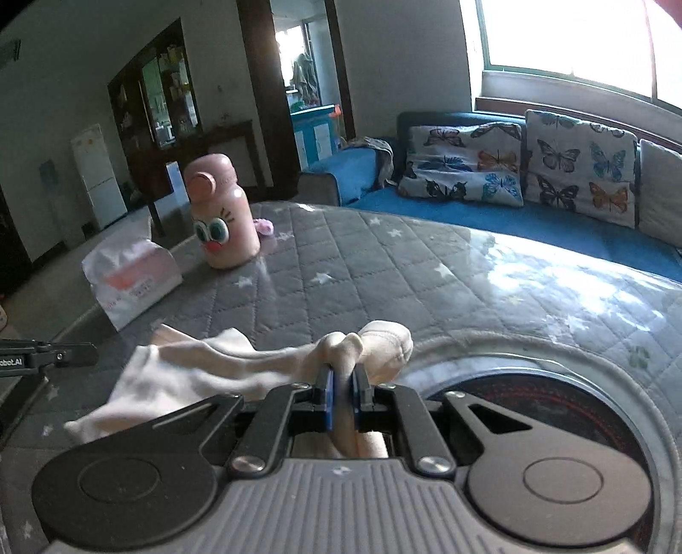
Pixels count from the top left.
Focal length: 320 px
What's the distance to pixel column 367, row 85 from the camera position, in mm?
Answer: About 1647 mm.
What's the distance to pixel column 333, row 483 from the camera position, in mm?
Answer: About 50 mm.
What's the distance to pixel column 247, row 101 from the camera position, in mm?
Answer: About 2126 mm.
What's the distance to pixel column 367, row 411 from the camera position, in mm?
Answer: About 90 mm.
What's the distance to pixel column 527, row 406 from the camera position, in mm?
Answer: About 196 mm.
